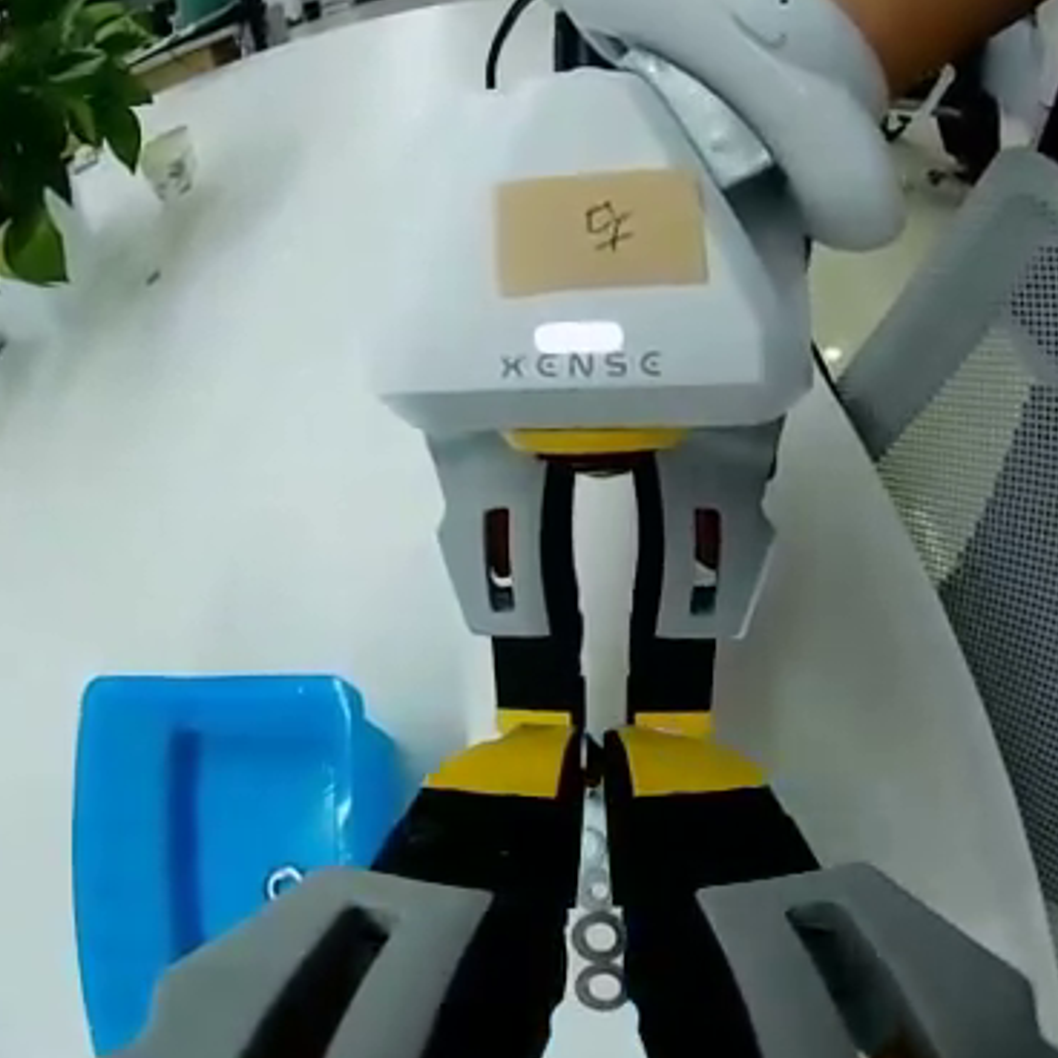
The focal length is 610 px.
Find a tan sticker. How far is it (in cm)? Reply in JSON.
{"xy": [587, 228], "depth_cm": 6.8}
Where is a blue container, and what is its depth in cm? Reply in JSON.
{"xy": [217, 783], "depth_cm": 18.2}
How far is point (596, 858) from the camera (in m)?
0.17
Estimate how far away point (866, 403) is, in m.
0.29
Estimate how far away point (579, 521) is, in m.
0.26
